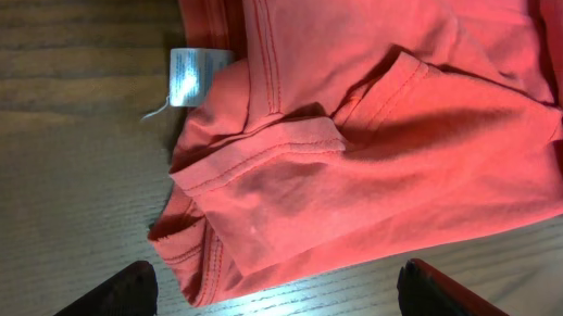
Can you measure the surface at <24, 255> to the surface at <122, 226>? Tell me briefly. -> 5.3 cm or so.
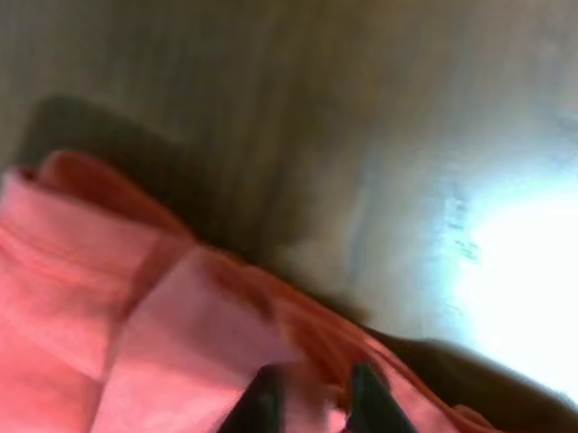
Can you measure the surface at <231, 291> to the surface at <432, 152>? Tell me briefly. -> 5.7 cm or so.
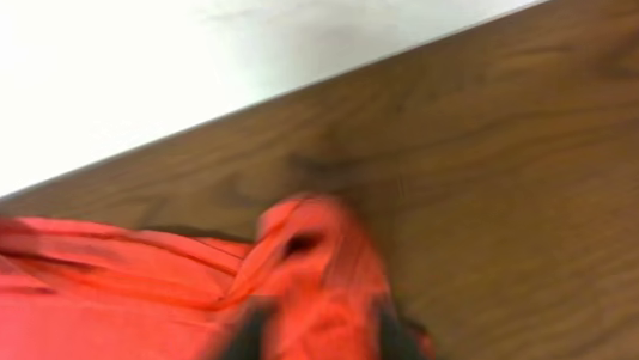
Can you measure the surface at <503, 322> to the surface at <389, 185>? Tell me briefly. -> 14.9 cm or so.
